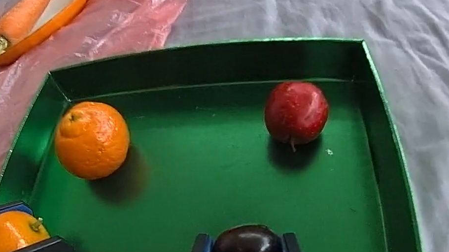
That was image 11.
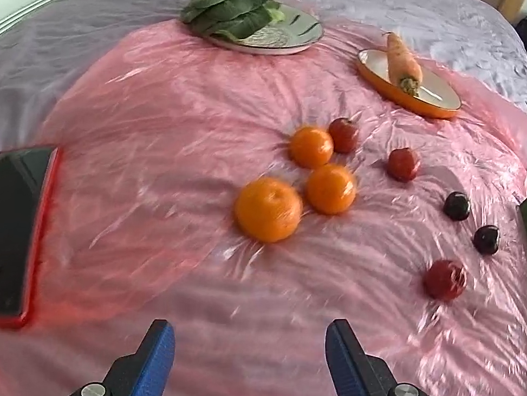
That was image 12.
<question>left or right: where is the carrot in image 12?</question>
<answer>Right.</answer>
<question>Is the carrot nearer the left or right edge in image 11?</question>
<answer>Left.</answer>
